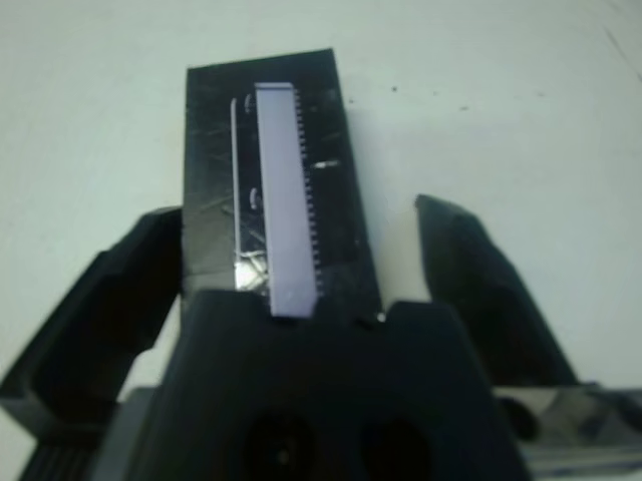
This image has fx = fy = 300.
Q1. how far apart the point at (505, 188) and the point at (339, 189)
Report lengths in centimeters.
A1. 7.2

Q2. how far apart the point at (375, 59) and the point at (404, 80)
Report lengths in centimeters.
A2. 1.7

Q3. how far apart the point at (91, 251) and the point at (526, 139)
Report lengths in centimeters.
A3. 17.9

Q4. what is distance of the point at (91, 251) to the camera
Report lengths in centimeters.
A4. 11.1

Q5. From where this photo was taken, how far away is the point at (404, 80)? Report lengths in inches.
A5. 5.2

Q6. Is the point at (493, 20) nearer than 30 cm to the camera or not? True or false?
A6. true

